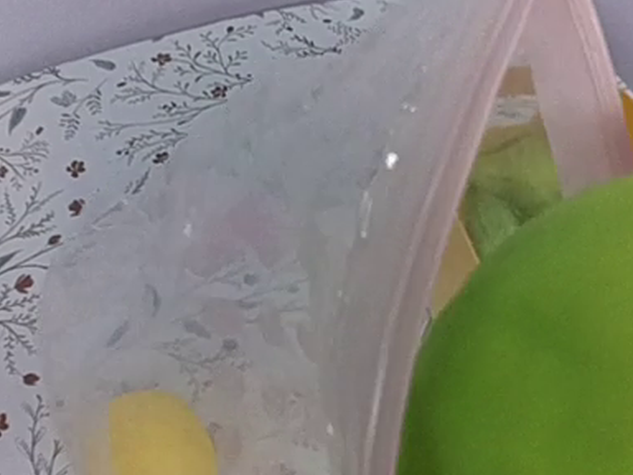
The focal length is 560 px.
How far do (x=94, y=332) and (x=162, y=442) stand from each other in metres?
0.093

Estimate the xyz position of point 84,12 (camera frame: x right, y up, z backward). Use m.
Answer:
(-0.227, 0.216, -0.486)

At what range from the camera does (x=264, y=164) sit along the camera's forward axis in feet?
1.516

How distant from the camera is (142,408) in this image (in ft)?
1.142

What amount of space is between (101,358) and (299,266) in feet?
0.521

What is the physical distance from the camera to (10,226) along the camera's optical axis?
1.331 ft

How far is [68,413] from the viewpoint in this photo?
1.115 feet

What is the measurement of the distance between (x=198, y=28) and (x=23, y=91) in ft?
0.609

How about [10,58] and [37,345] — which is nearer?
[37,345]

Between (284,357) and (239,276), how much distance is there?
0.070 metres

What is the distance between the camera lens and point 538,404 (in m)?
0.051

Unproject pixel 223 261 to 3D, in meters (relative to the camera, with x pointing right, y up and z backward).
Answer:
(-0.069, -0.017, -0.413)

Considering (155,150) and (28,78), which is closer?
(155,150)

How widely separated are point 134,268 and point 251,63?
0.236 m

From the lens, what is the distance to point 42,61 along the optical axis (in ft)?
1.653

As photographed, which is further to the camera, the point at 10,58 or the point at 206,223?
the point at 10,58

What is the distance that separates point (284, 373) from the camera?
14.63 inches

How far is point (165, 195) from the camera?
435mm

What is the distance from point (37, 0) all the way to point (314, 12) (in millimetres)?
287

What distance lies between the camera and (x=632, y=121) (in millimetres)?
399

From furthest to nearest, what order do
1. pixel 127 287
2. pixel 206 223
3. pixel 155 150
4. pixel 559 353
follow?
pixel 155 150 > pixel 206 223 > pixel 127 287 > pixel 559 353

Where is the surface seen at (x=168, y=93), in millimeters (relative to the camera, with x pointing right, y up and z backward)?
(-136, 131, -493)

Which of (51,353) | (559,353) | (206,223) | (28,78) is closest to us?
(559,353)
